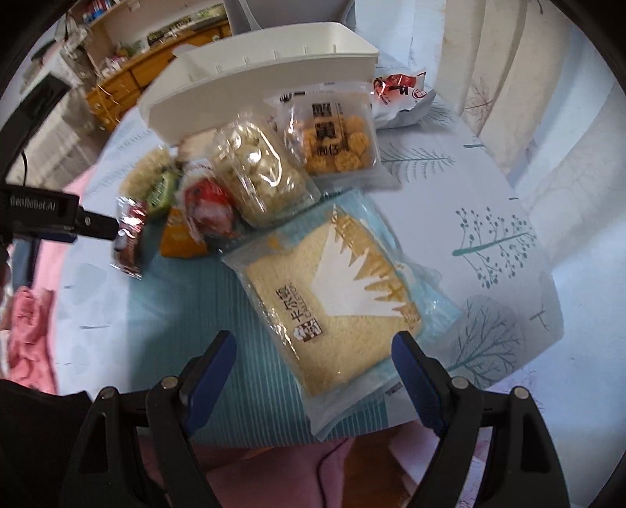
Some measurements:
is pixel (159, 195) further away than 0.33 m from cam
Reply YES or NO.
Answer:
NO
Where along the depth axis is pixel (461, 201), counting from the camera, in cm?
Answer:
The camera is 20.0 cm from pixel (461, 201).
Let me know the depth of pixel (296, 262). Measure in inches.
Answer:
6.3 in from the camera.
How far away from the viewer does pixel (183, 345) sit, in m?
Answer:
Somewhere near 0.169 m.
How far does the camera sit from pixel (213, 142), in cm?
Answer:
Roughly 18.0 cm from the viewpoint.
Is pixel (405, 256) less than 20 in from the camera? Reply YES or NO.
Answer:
YES
